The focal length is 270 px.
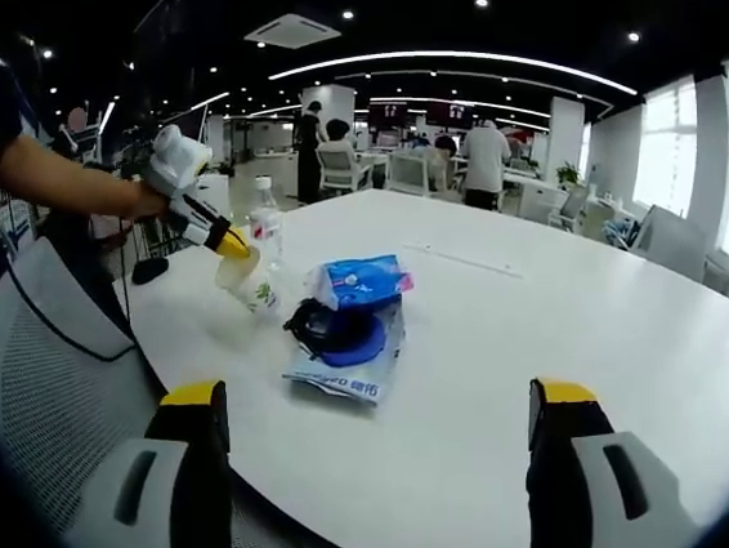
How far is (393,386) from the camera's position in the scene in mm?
285

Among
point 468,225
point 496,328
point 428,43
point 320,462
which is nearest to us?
point 320,462

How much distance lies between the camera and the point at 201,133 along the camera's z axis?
61.2cm

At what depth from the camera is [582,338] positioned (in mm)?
338

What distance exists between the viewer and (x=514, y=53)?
2565mm

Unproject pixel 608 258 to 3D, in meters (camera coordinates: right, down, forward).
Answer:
(0.864, -0.049, 0.678)

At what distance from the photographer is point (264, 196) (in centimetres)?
47.3

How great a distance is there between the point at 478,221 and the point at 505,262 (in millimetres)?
369

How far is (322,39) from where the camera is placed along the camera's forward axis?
8.916 ft

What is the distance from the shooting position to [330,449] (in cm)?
21.2

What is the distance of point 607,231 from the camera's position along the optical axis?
6.201 feet

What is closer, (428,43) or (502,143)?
(502,143)

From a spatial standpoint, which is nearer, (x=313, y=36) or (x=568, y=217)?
(x=568, y=217)

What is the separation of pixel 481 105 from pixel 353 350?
6557 millimetres

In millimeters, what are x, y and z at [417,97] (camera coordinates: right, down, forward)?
(1167, -3977, 5131)

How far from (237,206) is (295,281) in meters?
3.98

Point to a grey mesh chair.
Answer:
(28, 350)

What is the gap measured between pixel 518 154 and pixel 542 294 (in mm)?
5914

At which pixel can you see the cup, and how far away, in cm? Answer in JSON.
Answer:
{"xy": [247, 280], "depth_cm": 32.0}
